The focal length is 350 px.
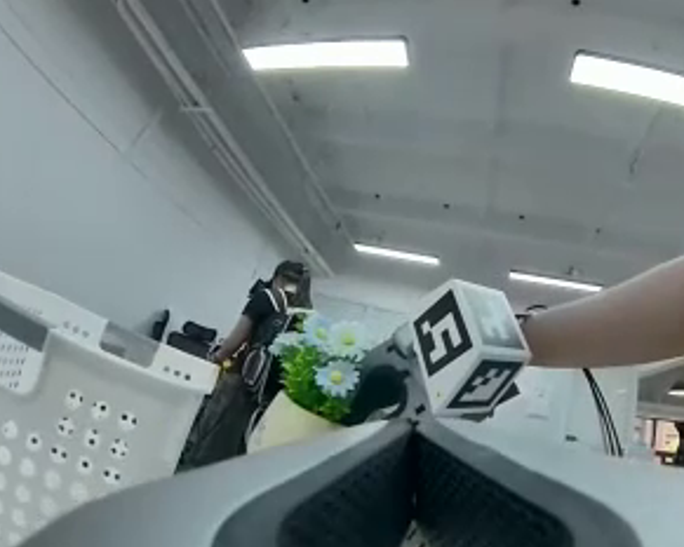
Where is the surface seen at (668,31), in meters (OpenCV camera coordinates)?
(2.167, -1.685, 1.467)

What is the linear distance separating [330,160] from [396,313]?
2502 millimetres

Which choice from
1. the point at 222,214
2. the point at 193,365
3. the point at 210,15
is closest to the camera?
the point at 193,365

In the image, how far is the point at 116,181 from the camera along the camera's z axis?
287.6 centimetres

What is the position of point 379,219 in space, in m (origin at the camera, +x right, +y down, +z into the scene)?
(0.587, -0.866, 5.598)

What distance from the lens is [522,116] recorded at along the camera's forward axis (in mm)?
2784

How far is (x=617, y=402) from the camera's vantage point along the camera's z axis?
391.2 centimetres

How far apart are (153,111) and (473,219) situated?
4054mm

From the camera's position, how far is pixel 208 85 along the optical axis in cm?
322.6

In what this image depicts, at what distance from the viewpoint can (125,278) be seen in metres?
3.188

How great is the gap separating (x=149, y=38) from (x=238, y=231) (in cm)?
253.3

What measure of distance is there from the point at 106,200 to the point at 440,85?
10.118 feet

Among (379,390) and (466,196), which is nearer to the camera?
(379,390)

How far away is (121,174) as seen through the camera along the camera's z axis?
290.1cm

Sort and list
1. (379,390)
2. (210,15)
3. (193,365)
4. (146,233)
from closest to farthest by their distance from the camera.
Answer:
(379,390), (193,365), (210,15), (146,233)

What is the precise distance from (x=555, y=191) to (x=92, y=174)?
4594 mm

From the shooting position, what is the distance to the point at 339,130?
3.956m

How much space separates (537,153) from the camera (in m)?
3.140

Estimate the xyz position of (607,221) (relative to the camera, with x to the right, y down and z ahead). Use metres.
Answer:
(3.300, -0.631, 3.627)

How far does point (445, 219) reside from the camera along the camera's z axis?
16.043ft

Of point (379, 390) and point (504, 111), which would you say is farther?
point (504, 111)

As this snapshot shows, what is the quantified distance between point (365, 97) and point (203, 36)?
1.609 metres

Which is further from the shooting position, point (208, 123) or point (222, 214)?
point (222, 214)
